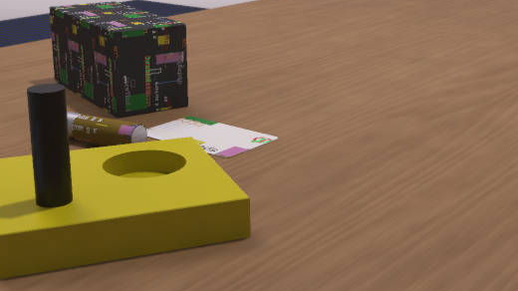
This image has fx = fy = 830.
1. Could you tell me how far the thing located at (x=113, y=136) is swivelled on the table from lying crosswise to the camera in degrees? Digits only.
29
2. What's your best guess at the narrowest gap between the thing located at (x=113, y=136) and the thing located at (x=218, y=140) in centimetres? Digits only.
1.6
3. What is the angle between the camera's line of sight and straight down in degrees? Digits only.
72
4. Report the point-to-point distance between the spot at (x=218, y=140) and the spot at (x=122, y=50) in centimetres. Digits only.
10.5
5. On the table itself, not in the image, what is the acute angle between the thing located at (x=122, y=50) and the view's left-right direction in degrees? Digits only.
58
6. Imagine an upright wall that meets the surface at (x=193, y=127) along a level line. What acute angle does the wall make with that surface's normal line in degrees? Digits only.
0
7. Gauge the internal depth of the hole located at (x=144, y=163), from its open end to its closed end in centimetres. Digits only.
1.3
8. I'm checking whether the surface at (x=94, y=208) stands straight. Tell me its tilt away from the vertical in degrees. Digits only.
90
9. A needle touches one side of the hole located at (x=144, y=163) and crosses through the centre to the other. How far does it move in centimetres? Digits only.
4.6
